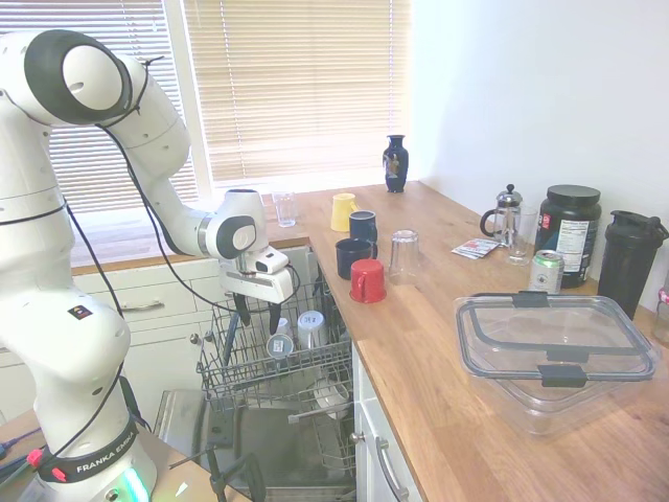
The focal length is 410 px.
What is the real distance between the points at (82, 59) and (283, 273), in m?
0.553
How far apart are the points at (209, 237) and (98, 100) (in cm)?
35.0
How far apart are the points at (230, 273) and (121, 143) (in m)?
0.427
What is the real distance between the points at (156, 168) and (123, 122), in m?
0.086
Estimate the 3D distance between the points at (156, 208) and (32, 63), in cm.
36.9
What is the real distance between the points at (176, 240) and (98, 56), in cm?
41.8
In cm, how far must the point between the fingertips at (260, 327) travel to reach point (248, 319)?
4.3
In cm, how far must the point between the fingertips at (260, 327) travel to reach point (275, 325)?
5.3
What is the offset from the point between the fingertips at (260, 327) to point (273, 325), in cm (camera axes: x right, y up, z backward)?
3.7, 1.3, 4.1
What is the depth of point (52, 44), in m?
0.444
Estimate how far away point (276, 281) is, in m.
0.899
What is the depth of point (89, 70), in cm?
46.6
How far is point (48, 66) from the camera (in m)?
0.442
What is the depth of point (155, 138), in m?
0.627
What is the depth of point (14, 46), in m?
0.462
